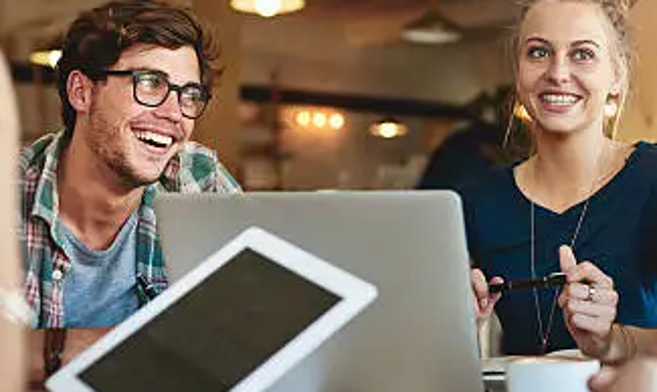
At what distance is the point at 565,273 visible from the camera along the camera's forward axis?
1936 mm

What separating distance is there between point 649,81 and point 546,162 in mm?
2758

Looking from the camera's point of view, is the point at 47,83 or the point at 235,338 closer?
the point at 235,338

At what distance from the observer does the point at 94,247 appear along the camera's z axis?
2283mm

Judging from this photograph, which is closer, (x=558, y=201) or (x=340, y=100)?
(x=558, y=201)

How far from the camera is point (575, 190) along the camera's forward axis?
2.53m

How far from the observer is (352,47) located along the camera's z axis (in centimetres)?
1350

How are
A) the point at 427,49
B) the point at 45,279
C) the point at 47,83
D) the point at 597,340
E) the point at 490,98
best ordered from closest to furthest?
1. the point at 597,340
2. the point at 45,279
3. the point at 490,98
4. the point at 47,83
5. the point at 427,49

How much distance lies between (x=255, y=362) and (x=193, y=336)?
105 mm

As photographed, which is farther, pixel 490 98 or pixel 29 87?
pixel 29 87

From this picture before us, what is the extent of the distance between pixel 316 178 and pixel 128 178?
11.4m

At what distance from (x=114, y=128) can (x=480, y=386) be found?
1105 mm

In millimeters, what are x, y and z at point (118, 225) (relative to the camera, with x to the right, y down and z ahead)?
(-411, 57, 2317)

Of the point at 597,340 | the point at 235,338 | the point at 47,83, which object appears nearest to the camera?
the point at 235,338

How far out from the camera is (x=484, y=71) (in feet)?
47.1

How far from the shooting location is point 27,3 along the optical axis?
12.0 meters

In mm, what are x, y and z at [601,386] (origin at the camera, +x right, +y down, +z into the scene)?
(286, 201, 1210)

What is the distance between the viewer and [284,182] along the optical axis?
497 inches

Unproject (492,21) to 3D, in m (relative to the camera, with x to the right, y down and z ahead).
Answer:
(1.73, -1.85, 12.25)

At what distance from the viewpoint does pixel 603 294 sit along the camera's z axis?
1.87 meters

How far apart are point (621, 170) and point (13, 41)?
404 inches

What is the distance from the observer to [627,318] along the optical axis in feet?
7.73

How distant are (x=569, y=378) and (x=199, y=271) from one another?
452 millimetres
